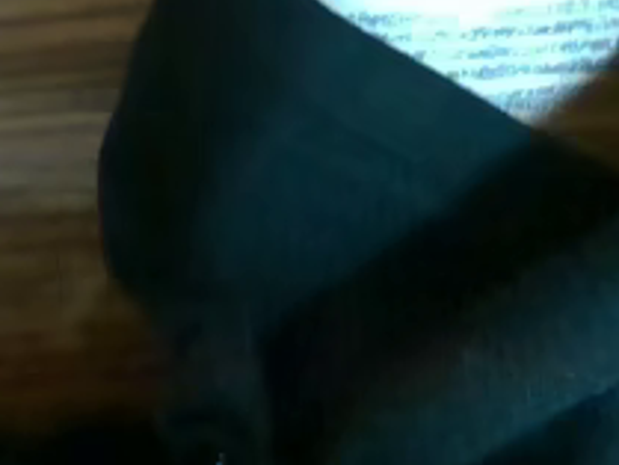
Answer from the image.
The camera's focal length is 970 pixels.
The surface at (149, 19) has a depth from the camera of 11.8 centimetres.
The camera is separated from the surface at (410, 460) by 12.7 centimetres.
The estimated depth of the surface at (34, 108) from the camera is 12.1 centimetres.
